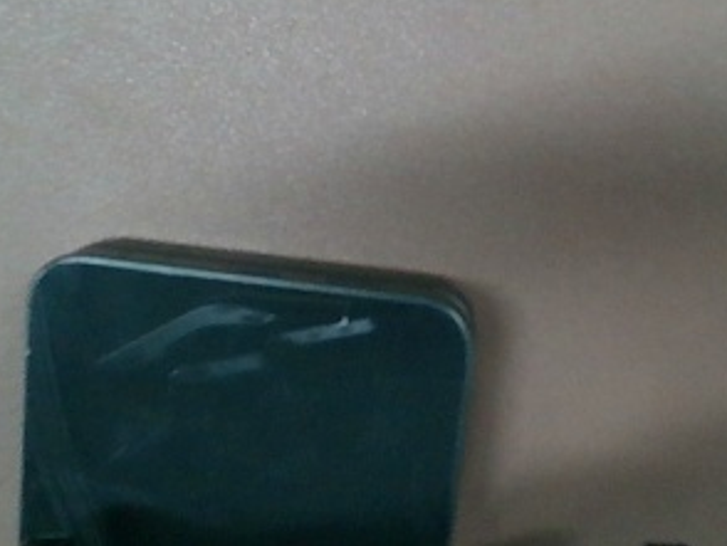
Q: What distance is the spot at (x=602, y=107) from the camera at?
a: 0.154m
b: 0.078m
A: a
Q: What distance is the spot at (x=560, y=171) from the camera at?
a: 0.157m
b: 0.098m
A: a
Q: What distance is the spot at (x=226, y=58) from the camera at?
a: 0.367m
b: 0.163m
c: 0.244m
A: b
